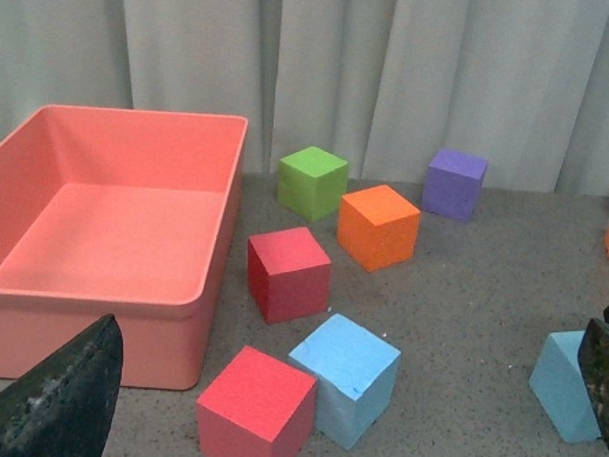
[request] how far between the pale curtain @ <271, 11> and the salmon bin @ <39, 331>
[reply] That's roughly 45.3 centimetres.
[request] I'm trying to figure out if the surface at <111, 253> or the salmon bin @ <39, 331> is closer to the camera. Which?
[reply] The closer one is the salmon bin @ <39, 331>.
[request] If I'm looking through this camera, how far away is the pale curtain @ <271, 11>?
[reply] Roughly 65.3 centimetres from the viewpoint.
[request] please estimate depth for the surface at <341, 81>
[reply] It's 68.9 centimetres away.
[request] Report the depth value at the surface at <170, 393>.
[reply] 42.6 centimetres, roughly.
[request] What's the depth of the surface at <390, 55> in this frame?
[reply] 64.6 centimetres, roughly.
